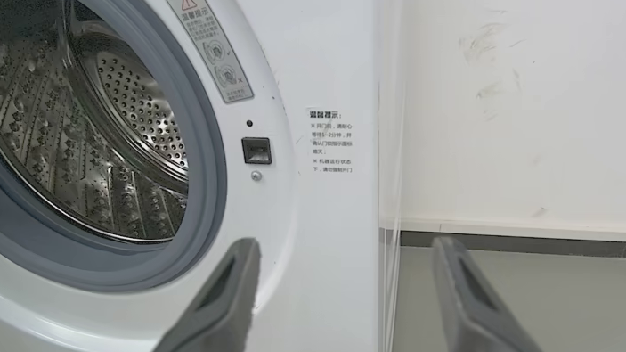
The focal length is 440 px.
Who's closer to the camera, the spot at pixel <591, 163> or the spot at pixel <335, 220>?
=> The spot at pixel <335, 220>
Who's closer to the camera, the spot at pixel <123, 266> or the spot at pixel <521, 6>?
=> The spot at pixel <123, 266>
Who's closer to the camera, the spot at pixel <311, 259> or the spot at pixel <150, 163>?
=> The spot at pixel <311, 259>
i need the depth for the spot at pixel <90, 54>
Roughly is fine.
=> 0.81 m
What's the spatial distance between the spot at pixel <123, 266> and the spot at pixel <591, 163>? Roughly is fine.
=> 0.86 m
